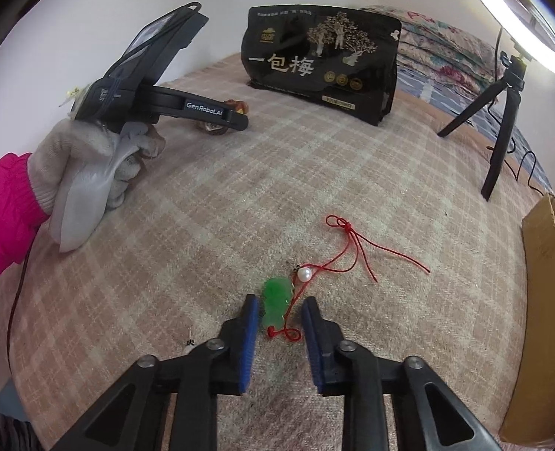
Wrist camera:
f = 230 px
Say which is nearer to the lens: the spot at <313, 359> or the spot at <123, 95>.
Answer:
spot at <313, 359>
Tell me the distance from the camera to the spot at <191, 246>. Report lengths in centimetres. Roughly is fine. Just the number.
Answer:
15
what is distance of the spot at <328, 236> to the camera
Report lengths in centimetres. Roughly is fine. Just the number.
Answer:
15
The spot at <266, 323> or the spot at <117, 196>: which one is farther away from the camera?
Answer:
spot at <117, 196>
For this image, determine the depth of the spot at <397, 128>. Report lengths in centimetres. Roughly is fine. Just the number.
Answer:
25
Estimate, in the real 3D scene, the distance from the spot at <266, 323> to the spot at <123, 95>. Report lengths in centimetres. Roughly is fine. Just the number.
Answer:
17
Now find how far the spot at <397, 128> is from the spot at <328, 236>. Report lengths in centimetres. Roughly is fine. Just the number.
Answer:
22
